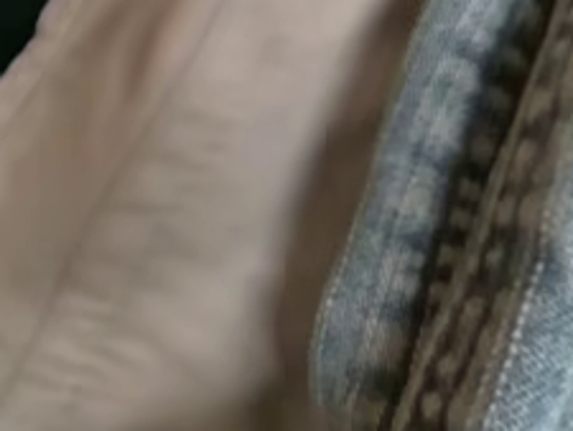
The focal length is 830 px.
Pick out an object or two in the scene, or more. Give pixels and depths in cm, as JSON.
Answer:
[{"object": "beige garment", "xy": [105, 292], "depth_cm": 11.6}]

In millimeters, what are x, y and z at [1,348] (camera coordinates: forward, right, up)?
(117, -37, -18)

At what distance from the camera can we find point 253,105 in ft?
0.374

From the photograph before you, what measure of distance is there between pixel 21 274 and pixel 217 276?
0.026 m

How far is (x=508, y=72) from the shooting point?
0.349ft

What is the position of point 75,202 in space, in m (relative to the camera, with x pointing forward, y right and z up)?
(0.117, -0.028, 0.002)

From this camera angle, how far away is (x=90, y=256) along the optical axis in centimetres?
11.6

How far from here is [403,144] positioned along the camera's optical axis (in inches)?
4.17

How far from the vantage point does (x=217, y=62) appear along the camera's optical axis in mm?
114

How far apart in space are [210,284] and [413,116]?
1.41 inches

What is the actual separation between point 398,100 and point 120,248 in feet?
0.138

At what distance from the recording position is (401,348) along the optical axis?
0.339 feet

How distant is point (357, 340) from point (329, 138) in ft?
0.091

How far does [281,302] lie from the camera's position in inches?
4.53

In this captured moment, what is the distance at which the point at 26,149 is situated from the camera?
0.384 feet
